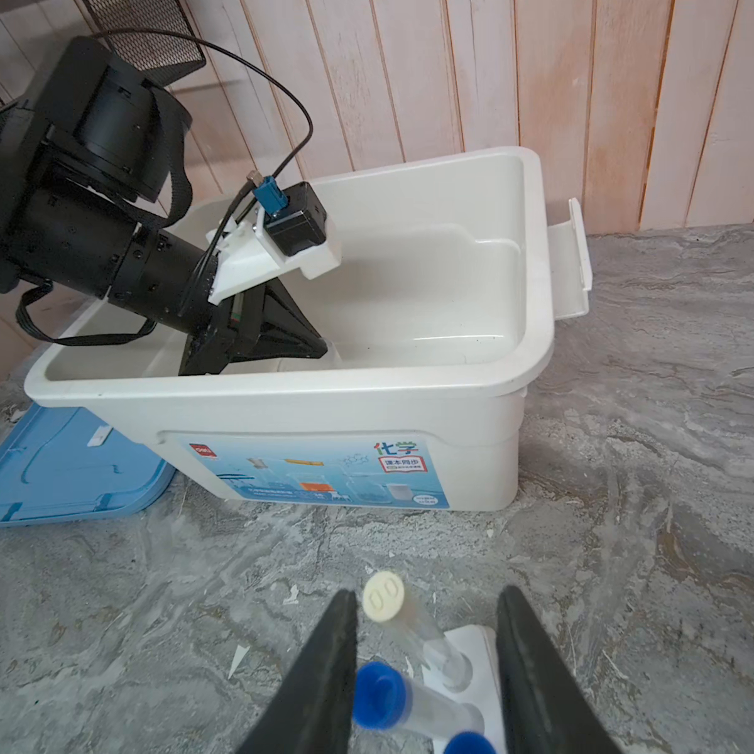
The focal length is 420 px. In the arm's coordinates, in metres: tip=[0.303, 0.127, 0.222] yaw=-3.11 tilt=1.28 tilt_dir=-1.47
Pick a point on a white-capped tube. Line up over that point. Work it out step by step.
White-capped tube: pixel (383, 597)
Where the gripper would land: (506, 742)
Error right in the picture ≈ -0.023 m
Error up in the picture ≈ 0.018 m
Picture right, in the arm's axes = (cos(yaw), sin(yaw)) = (cos(-3.11), sin(-3.11)) = (-1.000, -0.032)
Picture up, in the arm's axes = (-sin(yaw), cos(yaw)) = (0.032, -1.000)
Move = error right × picture right + error up × picture up = -0.023 × (-1.000, -0.032) + 0.018 × (0.032, -1.000) = (0.024, -0.017) m
New position = tip + move = (0.303, 0.127) + (0.024, -0.017) = (0.327, 0.110) m
Distance to move = √(0.024² + (-0.017)²) = 0.029 m
Lined up to begin with (within 0.02 m)? 0.029 ≥ 0.02, so no
